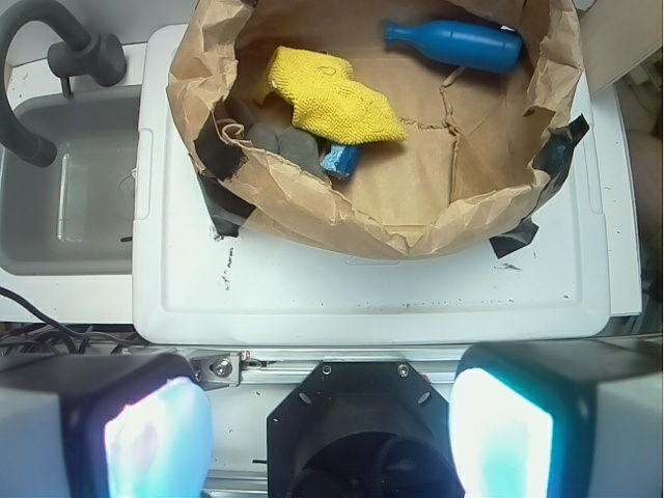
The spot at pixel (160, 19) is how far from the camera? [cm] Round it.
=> 31
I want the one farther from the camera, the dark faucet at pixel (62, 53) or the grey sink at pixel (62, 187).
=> grey sink
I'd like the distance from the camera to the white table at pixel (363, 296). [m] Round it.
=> 0.29
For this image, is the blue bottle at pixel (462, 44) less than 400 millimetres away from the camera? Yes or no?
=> yes
